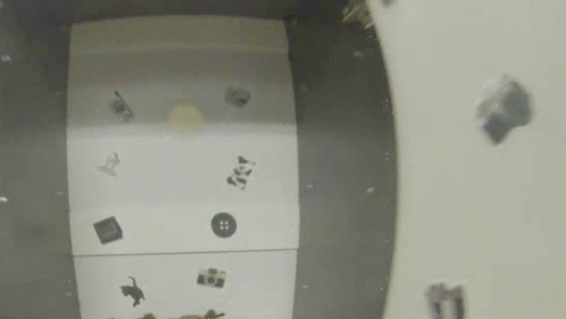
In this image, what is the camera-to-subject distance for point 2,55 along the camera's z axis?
25.3 centimetres

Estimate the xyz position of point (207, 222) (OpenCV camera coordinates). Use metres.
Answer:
(-0.111, 0.105, 0.486)

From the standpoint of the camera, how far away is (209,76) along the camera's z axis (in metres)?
0.520

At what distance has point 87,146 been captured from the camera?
1.477ft

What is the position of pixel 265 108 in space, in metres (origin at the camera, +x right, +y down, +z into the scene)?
(-0.023, -0.092, 0.537)

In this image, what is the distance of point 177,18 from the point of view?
52.1 cm

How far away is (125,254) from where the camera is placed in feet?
1.456

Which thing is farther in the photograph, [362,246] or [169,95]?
[169,95]

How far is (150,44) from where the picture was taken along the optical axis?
1.647 ft

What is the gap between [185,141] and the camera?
494 mm

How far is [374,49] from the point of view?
12.24 inches

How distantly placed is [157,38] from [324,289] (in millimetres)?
494

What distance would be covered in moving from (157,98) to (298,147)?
22.8 cm

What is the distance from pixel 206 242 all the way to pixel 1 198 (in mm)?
304

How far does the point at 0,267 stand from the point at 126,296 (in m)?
0.256

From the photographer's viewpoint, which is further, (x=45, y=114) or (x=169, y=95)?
(x=169, y=95)

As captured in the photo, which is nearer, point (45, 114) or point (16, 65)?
point (16, 65)

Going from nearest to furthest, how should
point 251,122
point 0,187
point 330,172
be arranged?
point 0,187 < point 330,172 < point 251,122

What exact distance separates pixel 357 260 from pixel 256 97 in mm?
321

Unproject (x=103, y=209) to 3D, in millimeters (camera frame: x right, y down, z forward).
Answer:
(-258, 76, 444)

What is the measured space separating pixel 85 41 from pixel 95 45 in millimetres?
22

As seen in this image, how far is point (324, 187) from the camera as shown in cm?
43.8

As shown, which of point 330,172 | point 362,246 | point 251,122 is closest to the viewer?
point 362,246
